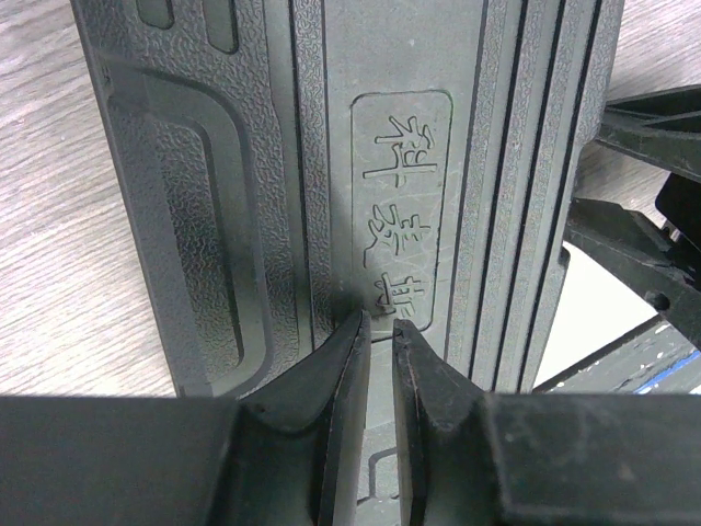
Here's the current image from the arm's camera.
The spot at pixel (158, 187): more than 4 cm from the lens or not?
Options: No | Yes
Yes
Checking: how far is the spot at pixel (311, 162) from my camera right now?
Options: 25.5 cm | 11.8 cm | 5.5 cm | 2.6 cm
11.8 cm
Estimate the distance between the camera and the spot at pixel (500, 355).
Options: 8.0 cm | 17.2 cm
17.2 cm
Let me know the depth of the spot at pixel (242, 99).
Options: 10.6 cm | 6.2 cm
10.6 cm
depth from camera for the spot at pixel (666, 244)
Options: 19.9 cm | 10.1 cm | 14.1 cm
19.9 cm
Can you tell how far the spot at pixel (322, 241) is from the camera?
Options: 13.0 cm | 23.4 cm
13.0 cm
Please tell me the depth of the spot at pixel (587, 176) as seen from the camera.
Options: 7.8 cm | 13.6 cm | 23.8 cm
23.8 cm
How far is the spot at pixel (158, 187) from the spot at pixel (500, 355)?
Options: 12.8 cm | 6.6 cm
12.8 cm
